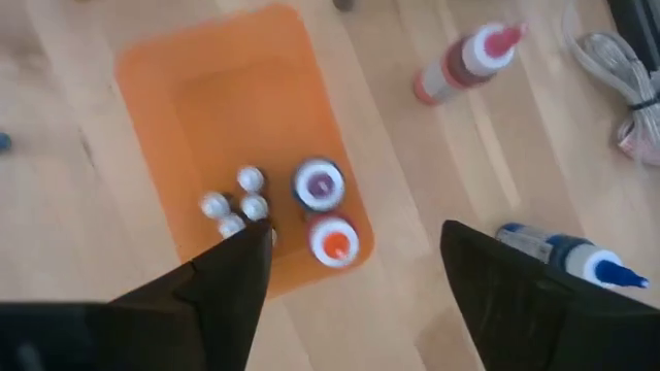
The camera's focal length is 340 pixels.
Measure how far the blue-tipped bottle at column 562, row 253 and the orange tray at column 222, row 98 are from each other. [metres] About 0.283 m
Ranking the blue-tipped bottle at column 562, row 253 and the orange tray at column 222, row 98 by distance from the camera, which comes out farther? The orange tray
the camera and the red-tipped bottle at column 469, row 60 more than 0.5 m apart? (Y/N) N
